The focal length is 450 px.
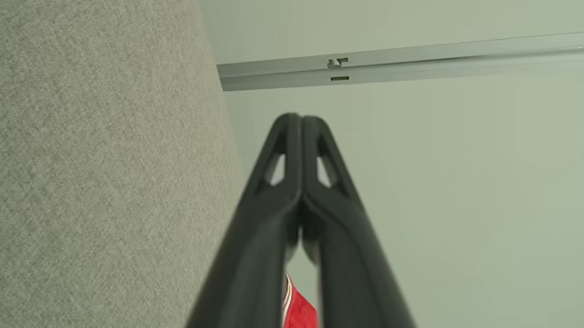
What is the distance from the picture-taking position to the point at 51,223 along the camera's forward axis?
0.190m

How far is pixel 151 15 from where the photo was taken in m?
0.270

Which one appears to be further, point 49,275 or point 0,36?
point 49,275

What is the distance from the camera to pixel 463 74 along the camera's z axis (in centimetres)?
77.9

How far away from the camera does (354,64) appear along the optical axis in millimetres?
783

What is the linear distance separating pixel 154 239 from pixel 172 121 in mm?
79

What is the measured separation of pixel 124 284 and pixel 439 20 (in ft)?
2.146

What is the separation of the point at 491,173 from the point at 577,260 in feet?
1.089

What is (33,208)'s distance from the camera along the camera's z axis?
180 millimetres

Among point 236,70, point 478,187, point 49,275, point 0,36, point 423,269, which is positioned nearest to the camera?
point 0,36

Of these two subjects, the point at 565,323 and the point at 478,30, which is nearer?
the point at 478,30

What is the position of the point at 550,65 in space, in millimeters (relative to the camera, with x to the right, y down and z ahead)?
(447, -170, 754)

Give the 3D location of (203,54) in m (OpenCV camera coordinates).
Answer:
(-0.074, -0.092, 0.361)

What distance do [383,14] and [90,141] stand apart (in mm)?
612

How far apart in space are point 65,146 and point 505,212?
0.953 meters

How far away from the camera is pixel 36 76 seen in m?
0.177

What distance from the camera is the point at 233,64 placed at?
797mm

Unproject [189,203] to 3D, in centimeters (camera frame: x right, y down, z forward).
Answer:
(-7.4, 2.8, 32.8)

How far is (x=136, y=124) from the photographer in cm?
25.3

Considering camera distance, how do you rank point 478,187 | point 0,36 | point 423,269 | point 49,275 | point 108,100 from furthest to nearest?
point 423,269
point 478,187
point 108,100
point 49,275
point 0,36

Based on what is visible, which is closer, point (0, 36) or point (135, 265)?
point (0, 36)

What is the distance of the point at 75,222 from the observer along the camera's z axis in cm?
20.5

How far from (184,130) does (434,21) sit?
55.3 centimetres
